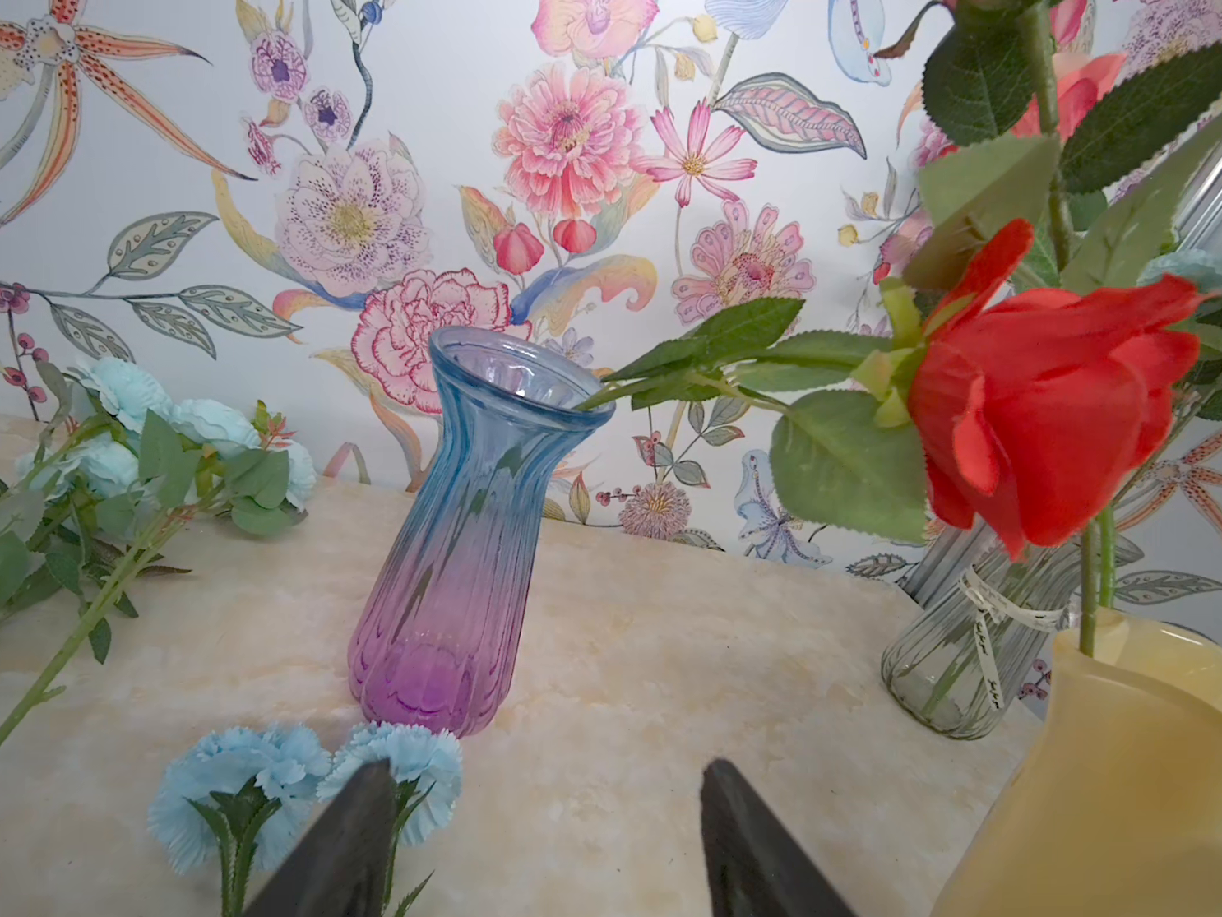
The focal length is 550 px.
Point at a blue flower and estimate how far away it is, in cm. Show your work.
Position in the image: (428, 755)
Opposite edges: (346, 744), (455, 803)
Span in the image = sqrt((455 - 346)^2 + (803 - 744)^2) = 124 px
True span ≈ 6.3 cm
Depth = focal length * true span / span in the image = 550 * 6.3 / 124 = 27.9 cm
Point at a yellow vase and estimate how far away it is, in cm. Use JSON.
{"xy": [1151, 865], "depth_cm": 18.2}
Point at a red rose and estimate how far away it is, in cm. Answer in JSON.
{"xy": [1047, 375], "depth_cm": 12.7}
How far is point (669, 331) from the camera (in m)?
0.556
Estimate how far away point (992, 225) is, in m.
0.154
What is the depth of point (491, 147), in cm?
44.7
